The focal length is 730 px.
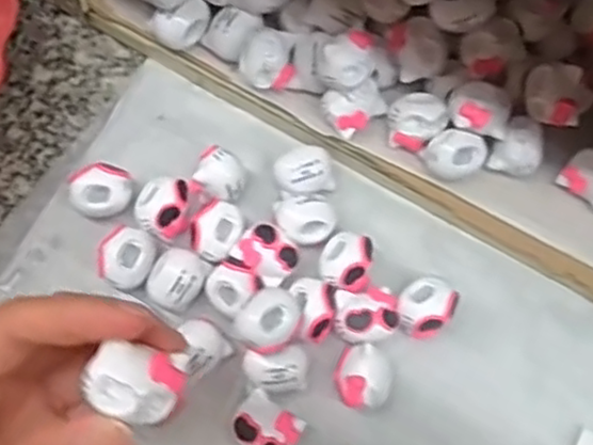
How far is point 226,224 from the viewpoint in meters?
0.304

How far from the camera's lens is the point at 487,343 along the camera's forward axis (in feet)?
1.003

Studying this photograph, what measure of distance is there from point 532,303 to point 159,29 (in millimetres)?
200

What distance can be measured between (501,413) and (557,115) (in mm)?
124

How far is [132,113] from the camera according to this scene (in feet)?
1.095

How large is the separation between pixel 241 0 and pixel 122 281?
0.127m

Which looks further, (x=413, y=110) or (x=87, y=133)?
(x=87, y=133)

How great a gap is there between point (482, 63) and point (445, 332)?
0.372ft

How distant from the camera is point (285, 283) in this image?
0.306 meters

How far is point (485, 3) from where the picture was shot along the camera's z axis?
28.9 centimetres

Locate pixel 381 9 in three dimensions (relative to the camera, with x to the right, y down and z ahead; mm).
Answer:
(35, -87, 296)

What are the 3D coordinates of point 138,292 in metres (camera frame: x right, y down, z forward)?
(-0.066, 0.029, 0.304)

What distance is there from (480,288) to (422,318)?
0.037m

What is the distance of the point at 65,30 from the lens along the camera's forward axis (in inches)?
13.79

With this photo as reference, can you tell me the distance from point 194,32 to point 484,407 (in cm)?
20.2

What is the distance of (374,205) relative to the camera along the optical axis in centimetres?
32.5

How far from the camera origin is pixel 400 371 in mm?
306

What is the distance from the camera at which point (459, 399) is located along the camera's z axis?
0.984 ft

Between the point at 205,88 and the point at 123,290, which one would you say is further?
the point at 205,88

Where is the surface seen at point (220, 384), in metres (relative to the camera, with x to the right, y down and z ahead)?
(-0.031, 0.065, 0.296)
